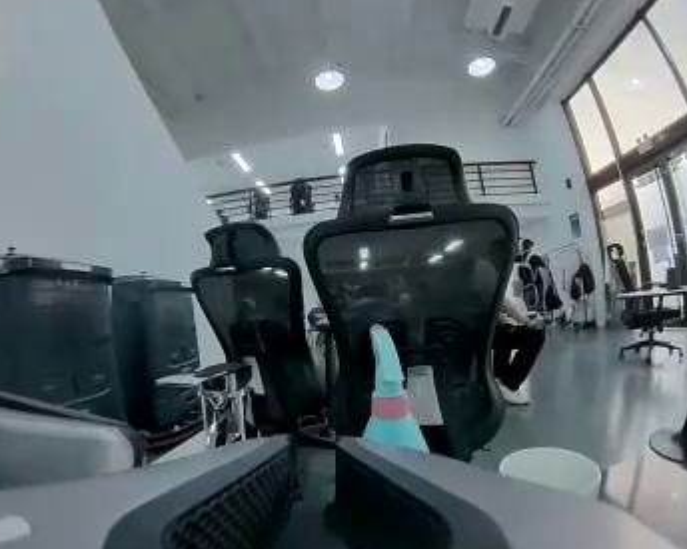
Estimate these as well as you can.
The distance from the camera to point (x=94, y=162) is 1.78 meters.
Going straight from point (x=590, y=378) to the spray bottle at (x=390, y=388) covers 3.02 meters.
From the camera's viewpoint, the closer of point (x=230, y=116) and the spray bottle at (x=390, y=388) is the spray bottle at (x=390, y=388).
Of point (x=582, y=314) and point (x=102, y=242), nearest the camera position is point (x=102, y=242).
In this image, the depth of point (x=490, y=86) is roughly 5.31 meters.
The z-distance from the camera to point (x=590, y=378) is 2.19 meters.
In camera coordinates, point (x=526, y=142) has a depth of 5.61 meters.
